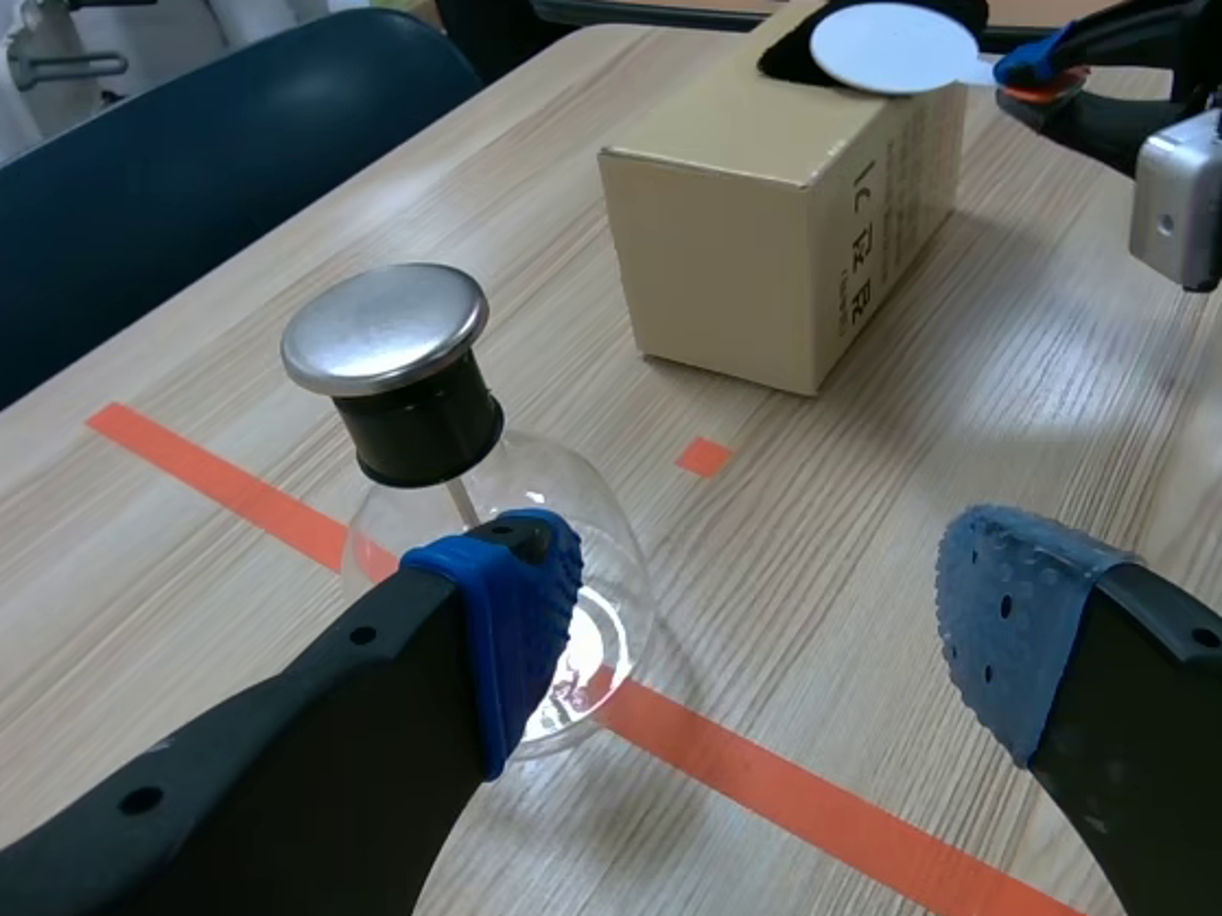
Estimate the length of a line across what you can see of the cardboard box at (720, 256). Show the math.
True span ≈ 14.2 cm
Opposite edges: (649, 354), (843, 89)
Span in pixels = √((843 − 649)² + (354 − 89)²) = 328 px
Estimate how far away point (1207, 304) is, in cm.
38.5
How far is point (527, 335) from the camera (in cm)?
44.5
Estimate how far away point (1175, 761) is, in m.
0.089
